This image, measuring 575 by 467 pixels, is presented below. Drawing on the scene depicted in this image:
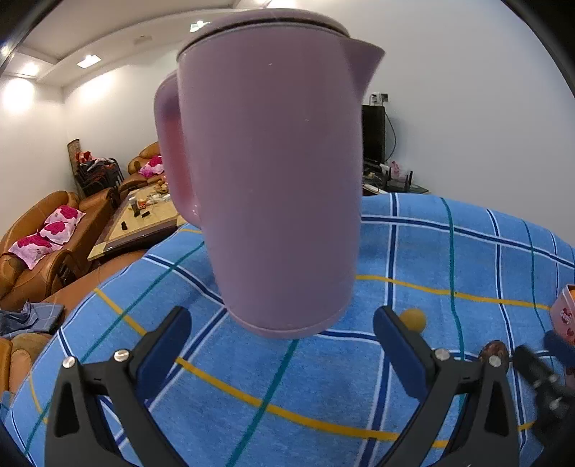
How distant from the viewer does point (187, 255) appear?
24.1cm

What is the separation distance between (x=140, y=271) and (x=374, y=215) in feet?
0.944

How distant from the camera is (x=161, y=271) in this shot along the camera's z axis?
0.217 m

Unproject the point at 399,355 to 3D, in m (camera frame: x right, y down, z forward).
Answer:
(0.051, 0.047, 0.076)

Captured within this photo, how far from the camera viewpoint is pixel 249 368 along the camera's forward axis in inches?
6.00

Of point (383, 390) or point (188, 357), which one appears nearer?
point (383, 390)

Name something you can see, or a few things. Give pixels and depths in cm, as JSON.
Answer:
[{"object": "yellow fruit", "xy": [413, 319], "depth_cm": 15.2}, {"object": "jug", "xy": [273, 172], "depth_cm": 10.7}]

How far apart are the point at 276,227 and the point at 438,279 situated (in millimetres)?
196

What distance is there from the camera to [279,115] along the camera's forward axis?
90 millimetres

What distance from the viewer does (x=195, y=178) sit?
126 mm

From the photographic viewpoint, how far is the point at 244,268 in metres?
0.146

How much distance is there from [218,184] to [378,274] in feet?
0.614

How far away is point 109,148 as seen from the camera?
8.904ft

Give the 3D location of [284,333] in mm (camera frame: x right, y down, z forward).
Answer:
(2, 73, 171)

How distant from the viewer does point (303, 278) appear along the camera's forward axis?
14.6 cm

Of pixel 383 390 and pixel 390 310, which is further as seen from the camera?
pixel 383 390

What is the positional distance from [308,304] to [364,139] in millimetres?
1684

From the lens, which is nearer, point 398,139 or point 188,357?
point 188,357
